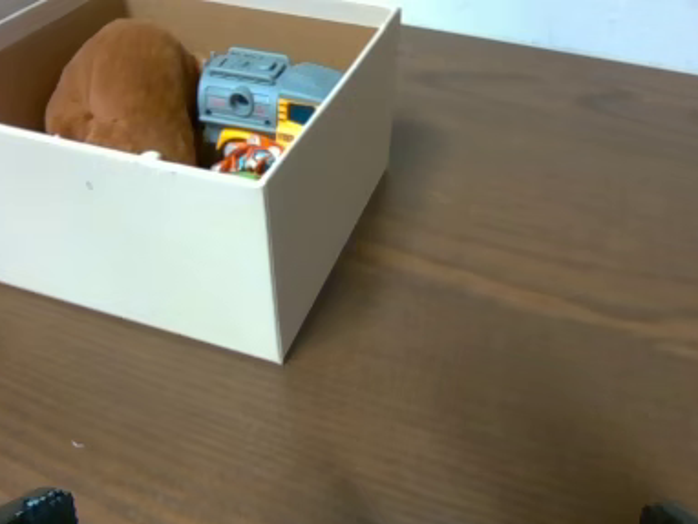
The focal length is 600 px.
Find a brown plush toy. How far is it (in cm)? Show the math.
Pixel: (123, 108)
Edge pixels: (64, 69), (194, 99)
Apparent size = √((194 - 64)² + (99 - 69)²) = 133 px
Physical size ≈ 7.0 cm
Depth = focal length · physical size / apparent size = 600 · 7.0 / 133 = 31.6 cm
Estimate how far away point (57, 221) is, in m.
0.256
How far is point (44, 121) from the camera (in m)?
0.333
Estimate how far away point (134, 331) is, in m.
0.295
